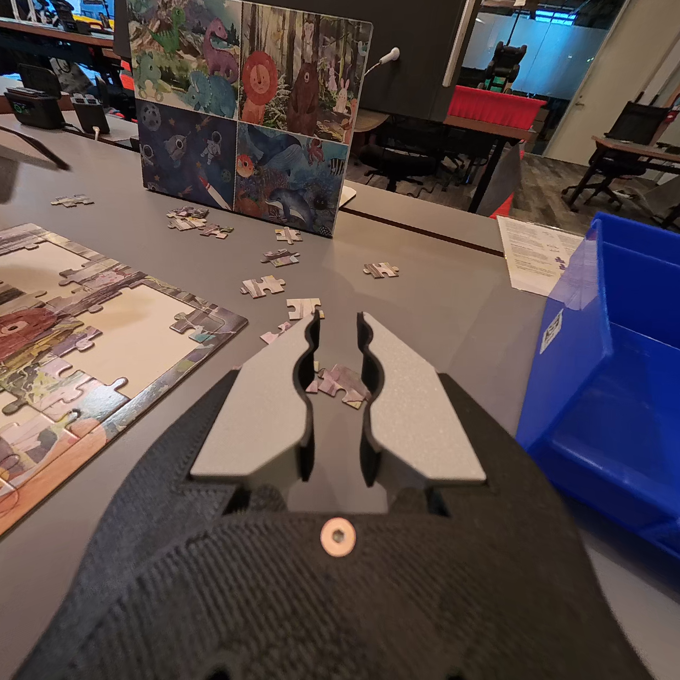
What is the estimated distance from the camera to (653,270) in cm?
29.5

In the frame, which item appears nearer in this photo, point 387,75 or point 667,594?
point 667,594

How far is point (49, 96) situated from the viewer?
0.57 m

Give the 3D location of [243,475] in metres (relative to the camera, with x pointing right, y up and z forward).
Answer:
(-0.021, -0.030, 0.063)

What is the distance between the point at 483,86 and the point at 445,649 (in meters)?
2.33

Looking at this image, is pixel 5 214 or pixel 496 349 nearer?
pixel 496 349

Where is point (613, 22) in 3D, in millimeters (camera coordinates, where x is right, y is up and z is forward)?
(3920, 4538, 4082)

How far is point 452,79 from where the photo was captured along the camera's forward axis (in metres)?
0.33

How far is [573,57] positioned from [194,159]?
705.8cm

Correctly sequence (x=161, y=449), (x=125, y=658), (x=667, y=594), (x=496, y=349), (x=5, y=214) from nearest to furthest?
(x=125, y=658) < (x=161, y=449) < (x=667, y=594) < (x=496, y=349) < (x=5, y=214)

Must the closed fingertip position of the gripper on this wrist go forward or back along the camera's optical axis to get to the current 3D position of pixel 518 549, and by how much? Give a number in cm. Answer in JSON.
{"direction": "back", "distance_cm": 10.1}

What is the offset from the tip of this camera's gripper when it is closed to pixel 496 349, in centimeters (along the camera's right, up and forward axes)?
(15.4, -2.3, 12.7)

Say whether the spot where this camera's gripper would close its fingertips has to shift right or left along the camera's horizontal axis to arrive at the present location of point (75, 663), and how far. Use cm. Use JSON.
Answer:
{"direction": "left", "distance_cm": 3.5}

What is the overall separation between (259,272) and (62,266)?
0.611ft

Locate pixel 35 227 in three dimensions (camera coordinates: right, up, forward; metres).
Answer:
(-0.343, 0.127, 0.321)

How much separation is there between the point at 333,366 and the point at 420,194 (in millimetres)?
3224

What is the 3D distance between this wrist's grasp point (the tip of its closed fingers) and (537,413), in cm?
14.0

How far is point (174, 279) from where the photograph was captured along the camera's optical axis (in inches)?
11.43

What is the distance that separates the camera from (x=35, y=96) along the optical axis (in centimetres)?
54.9

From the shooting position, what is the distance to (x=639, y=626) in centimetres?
14.1

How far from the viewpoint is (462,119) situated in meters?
1.30

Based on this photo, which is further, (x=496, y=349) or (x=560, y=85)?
(x=560, y=85)

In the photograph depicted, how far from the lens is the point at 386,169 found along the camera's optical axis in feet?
6.52

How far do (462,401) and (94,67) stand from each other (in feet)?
10.24

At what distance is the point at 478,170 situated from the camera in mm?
3565

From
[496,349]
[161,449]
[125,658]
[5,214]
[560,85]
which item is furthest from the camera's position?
[560,85]

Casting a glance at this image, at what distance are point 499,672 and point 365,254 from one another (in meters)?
0.38
